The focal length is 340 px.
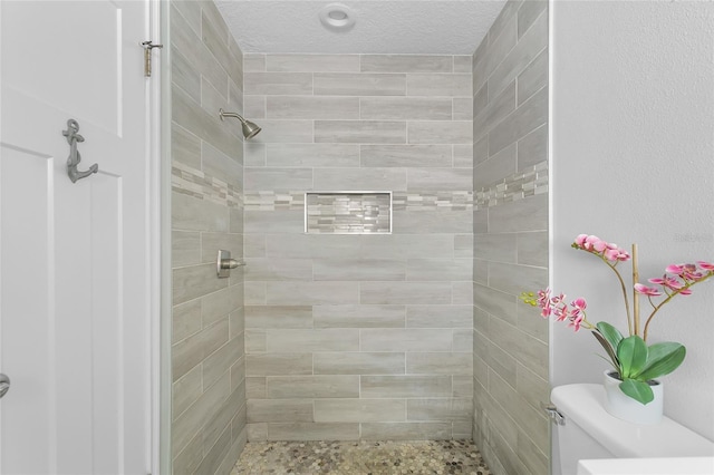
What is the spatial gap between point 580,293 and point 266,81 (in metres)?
1.93

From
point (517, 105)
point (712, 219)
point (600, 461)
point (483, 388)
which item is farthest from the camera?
point (483, 388)

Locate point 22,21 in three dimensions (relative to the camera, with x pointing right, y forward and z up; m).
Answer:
(-0.74, 0.76, 0.48)

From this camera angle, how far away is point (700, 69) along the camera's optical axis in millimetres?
753

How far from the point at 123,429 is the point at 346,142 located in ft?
5.50

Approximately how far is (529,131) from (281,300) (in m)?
1.56

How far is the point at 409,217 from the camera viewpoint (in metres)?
2.08

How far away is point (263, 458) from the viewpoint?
6.27 feet

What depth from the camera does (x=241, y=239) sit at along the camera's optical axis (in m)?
2.03

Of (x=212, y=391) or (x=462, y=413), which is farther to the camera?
(x=462, y=413)

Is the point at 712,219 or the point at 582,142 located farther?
the point at 582,142

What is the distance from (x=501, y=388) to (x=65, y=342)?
67.5 inches

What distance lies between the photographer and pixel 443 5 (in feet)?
5.44

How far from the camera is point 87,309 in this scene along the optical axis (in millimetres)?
932

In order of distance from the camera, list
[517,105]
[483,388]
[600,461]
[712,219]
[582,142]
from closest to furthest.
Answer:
[600,461]
[712,219]
[582,142]
[517,105]
[483,388]

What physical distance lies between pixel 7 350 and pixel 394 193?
1.74 meters

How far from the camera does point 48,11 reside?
83cm

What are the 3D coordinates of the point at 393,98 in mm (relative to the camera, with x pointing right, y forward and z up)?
(218, 2072, 834)

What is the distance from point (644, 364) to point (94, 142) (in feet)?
4.81

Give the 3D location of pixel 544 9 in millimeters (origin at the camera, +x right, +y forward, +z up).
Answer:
(707, 1298, 858)

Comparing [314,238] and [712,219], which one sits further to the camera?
[314,238]

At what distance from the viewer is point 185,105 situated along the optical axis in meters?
1.36

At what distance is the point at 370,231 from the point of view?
2.10 metres
